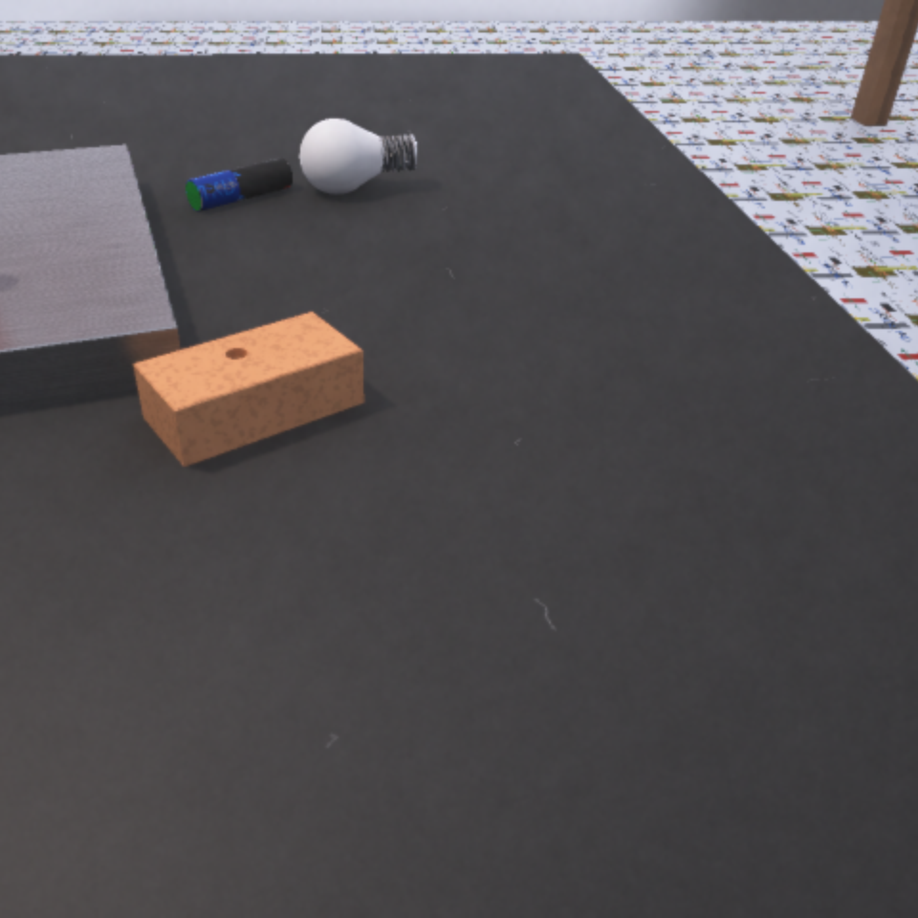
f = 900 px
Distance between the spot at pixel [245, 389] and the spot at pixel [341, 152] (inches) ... 7.7 in
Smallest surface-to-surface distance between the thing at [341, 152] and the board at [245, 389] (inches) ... 5.7 in
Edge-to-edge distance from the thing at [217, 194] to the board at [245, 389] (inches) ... 5.7 in
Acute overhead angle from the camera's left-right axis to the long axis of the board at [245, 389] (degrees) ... 37°
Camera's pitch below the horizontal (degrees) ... 36°
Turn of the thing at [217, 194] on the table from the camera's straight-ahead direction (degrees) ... 44°
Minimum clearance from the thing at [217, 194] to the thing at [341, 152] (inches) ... 0.2 in
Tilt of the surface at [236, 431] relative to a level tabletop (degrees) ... 90°
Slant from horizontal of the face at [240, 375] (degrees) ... 1°
